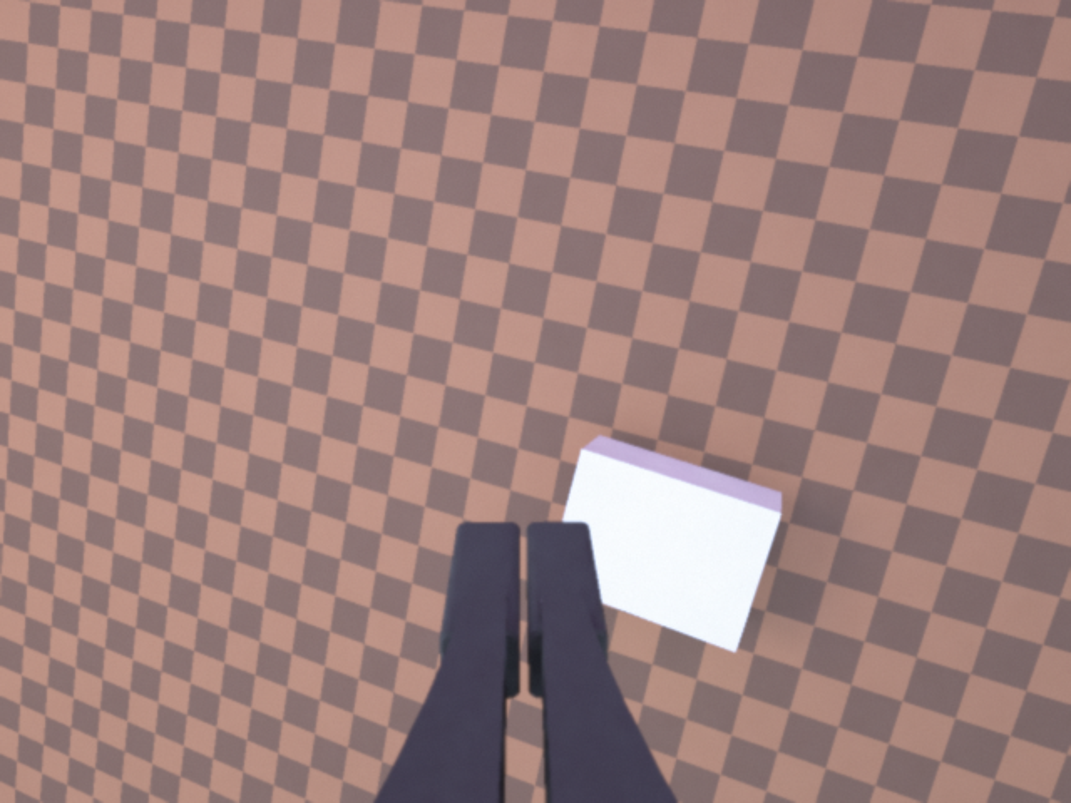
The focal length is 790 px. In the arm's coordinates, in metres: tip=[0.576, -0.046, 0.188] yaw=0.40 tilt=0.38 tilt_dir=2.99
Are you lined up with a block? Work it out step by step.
Block: pixel (673, 537)
Where the gripper would land: (655, 417)
Gap right in the image ≈ 0.010 m
Gap up in the image ≈ -0.033 m
Image right, in the arm's axes = (cos(yaw), sin(yaw)) = (cos(0.40), sin(0.40)) = (0.921, 0.389)
Image up, in the arm's axes = (-sin(yaw), cos(yaw)) = (-0.389, 0.921)
Move = gap right × image right + gap up × image up = 0.010 × (0.921, 0.389) + (-0.033) × (-0.389, 0.921) = (0.022, -0.027) m
New position = tip + move = (0.576, -0.046) + (0.022, -0.027) = (0.598, -0.073) m
Length of the move = √(0.022² + (-0.027)²) = 0.035 m
Lined up (within 0.02 m)? 0.035 ≥ 0.02, so no
